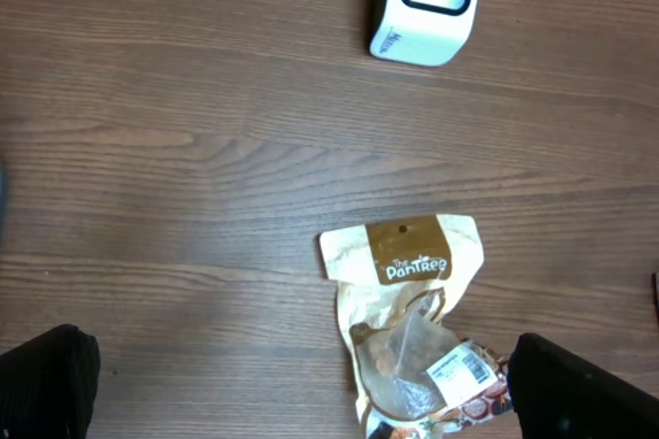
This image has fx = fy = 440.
For the TCP to reach the white barcode label, what translation is needed in the TCP frame? (Unit: cm) Reply in plain English. Answer: 13.9 centimetres to the right, 22.3 centimetres down and 19.5 centimetres forward in the gripper frame.
